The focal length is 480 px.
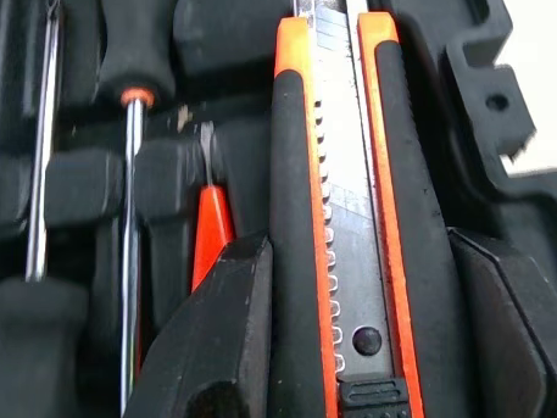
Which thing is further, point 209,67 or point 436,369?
point 209,67

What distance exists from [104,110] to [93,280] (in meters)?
0.050

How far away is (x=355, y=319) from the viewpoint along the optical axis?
8.4cm

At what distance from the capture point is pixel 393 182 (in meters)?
0.089

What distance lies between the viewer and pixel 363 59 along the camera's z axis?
0.102 m

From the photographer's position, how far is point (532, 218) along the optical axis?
96 mm

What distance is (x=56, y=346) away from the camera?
99 millimetres

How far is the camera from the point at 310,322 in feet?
0.258

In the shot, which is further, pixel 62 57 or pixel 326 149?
pixel 62 57

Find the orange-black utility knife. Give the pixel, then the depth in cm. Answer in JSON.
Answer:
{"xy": [352, 255], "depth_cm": 8.9}

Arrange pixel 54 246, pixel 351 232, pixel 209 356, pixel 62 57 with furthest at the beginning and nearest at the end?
1. pixel 62 57
2. pixel 54 246
3. pixel 351 232
4. pixel 209 356

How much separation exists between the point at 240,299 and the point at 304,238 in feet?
0.069

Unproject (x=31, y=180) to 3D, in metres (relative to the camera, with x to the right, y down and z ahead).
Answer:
(-0.059, -0.007, 0.122)

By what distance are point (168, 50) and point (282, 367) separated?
0.307ft

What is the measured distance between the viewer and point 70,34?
14.4 centimetres

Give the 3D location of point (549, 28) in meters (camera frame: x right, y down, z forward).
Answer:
(0.081, -0.054, 0.137)

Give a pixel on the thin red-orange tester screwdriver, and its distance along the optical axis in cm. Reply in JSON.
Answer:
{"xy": [211, 232], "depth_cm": 10.9}

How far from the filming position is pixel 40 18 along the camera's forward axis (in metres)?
0.149

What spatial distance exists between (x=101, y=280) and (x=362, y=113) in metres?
0.067
